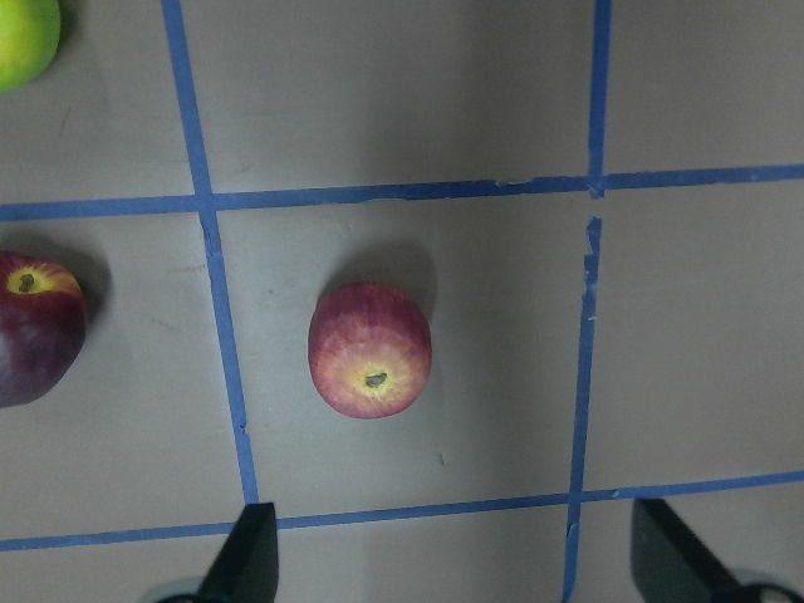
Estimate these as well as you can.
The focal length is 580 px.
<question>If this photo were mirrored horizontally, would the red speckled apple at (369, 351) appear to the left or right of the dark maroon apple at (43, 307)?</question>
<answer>left</answer>
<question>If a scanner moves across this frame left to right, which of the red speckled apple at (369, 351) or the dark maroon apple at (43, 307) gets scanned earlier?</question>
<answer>the dark maroon apple</answer>
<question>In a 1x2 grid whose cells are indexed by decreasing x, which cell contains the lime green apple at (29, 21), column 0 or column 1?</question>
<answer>column 1</answer>
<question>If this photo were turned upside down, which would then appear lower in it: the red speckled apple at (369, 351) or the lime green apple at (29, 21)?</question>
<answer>the lime green apple</answer>
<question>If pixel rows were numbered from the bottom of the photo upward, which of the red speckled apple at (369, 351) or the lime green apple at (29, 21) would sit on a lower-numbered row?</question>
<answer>the red speckled apple</answer>
